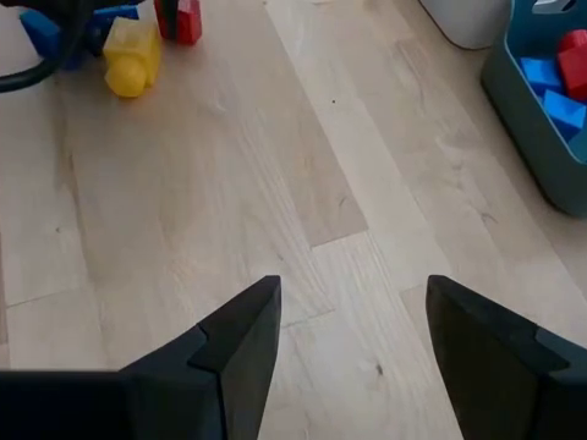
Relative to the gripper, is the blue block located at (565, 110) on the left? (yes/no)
No.
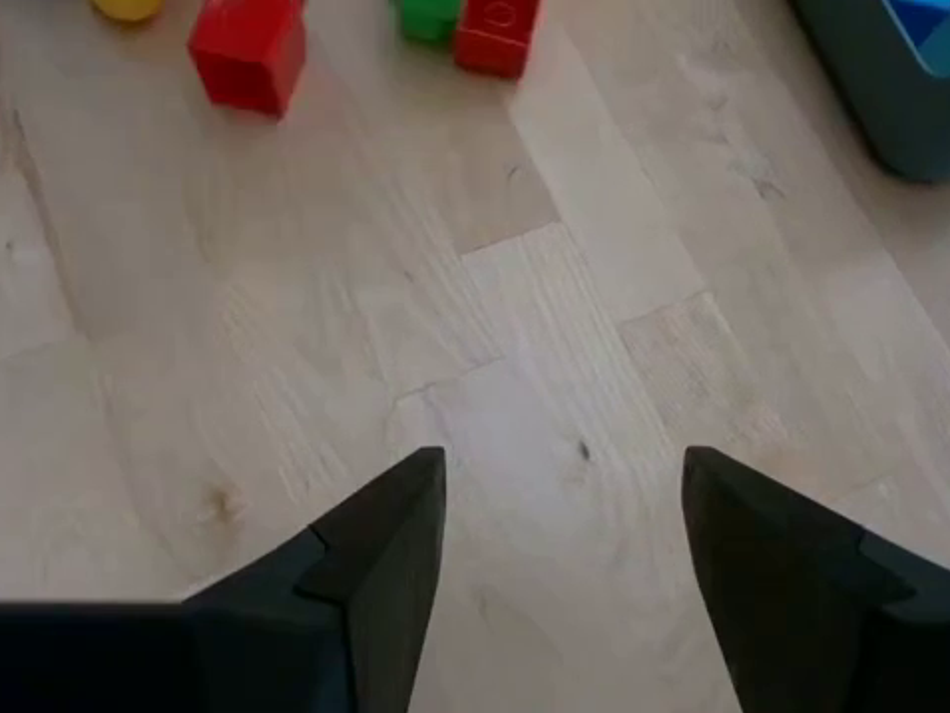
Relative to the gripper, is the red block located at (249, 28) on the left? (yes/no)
Yes.
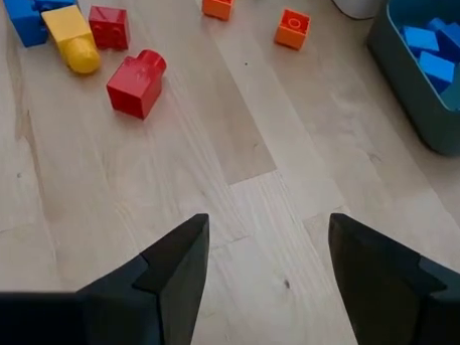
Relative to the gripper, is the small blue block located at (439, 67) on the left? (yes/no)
No.
